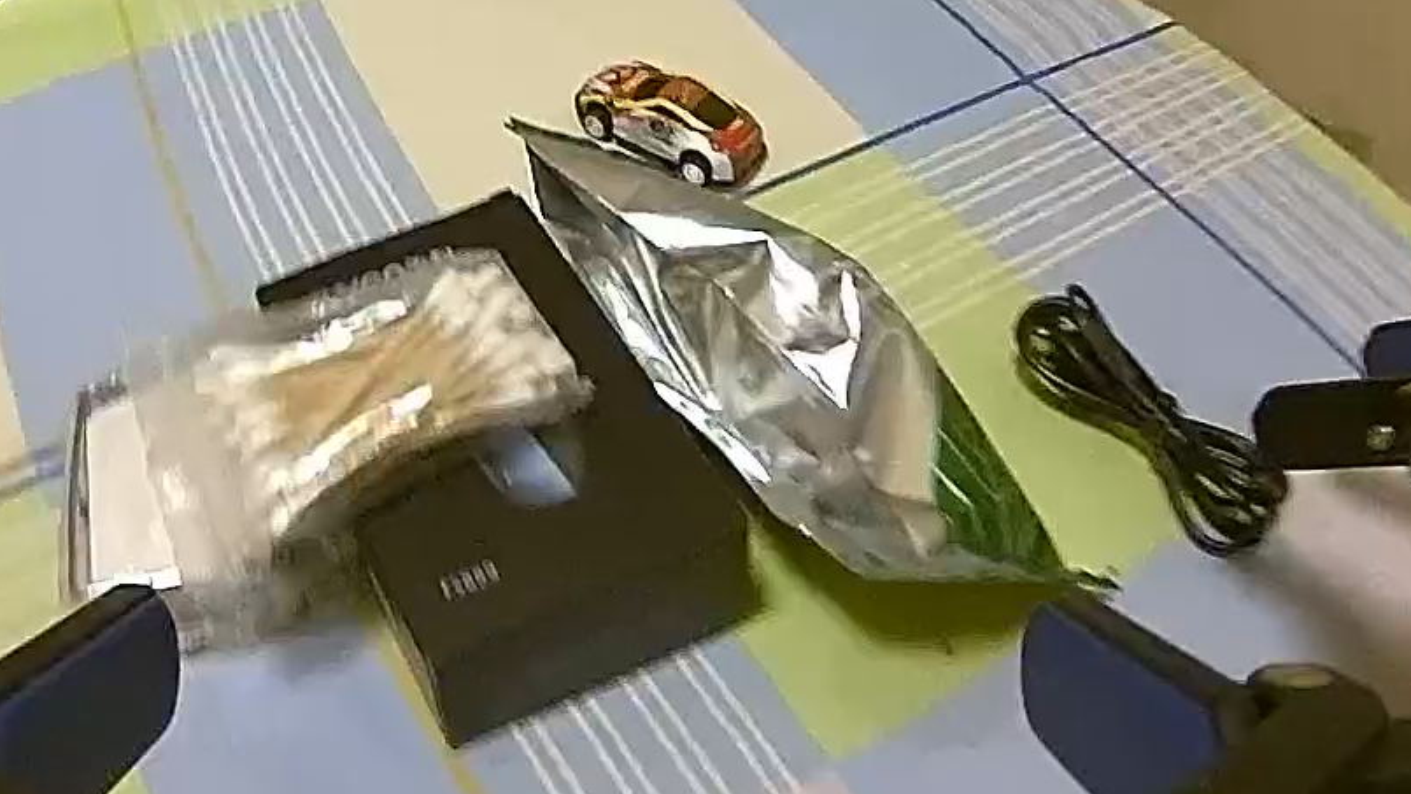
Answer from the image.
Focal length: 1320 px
Query: If a waterline drawn on the image rose steadily from its bottom edge, which of the toy car or the silver foil pouch would it reach first?
Result: the silver foil pouch
Query: After mirroring the image left-to-right, which would appear higher, the toy car or the silver foil pouch?
Result: the toy car
